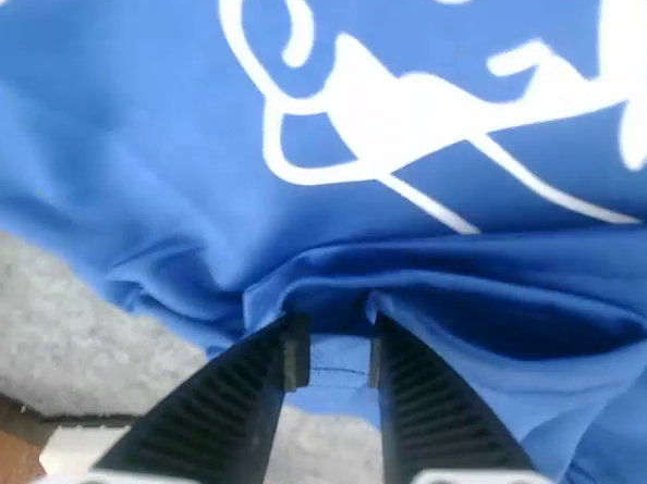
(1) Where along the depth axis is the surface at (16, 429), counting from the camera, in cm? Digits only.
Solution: 26.9
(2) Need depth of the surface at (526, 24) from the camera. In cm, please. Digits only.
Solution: 7.9
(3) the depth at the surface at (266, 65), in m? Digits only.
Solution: 0.097
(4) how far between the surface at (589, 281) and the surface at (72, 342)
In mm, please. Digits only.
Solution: 186
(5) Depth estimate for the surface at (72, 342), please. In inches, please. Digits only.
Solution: 7.8
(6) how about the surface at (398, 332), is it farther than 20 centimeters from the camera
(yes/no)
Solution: No.
